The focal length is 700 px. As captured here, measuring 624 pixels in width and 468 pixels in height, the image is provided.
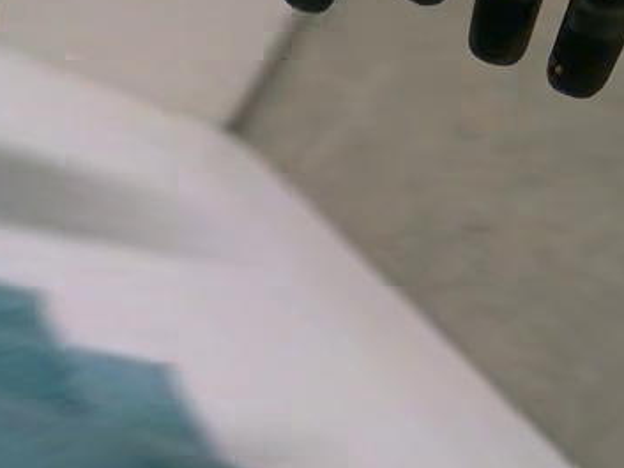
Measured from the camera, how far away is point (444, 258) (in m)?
0.686

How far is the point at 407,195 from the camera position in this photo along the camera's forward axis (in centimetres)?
72.5

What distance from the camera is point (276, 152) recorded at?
856 mm

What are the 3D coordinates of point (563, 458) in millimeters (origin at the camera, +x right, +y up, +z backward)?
(208, -187, -581)

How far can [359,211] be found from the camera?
0.762m

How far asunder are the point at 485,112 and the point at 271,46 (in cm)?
29.7

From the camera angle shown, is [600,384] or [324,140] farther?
[324,140]

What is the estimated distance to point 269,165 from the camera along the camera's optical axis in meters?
0.857

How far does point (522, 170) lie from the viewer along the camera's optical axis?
0.651 metres

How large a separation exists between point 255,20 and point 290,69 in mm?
78

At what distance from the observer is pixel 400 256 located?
0.719 m

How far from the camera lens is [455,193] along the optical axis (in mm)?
691

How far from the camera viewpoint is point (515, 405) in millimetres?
617

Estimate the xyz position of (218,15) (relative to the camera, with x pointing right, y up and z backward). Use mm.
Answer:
(-105, 245, -782)

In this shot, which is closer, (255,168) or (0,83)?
(0,83)

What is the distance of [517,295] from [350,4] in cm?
39.8

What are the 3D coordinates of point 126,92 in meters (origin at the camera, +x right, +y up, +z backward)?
(-0.205, 0.156, -0.764)

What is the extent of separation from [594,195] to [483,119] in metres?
0.135

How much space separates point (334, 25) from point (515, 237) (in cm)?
34.8

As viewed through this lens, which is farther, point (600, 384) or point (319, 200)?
point (319, 200)

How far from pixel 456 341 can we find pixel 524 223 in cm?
12.6
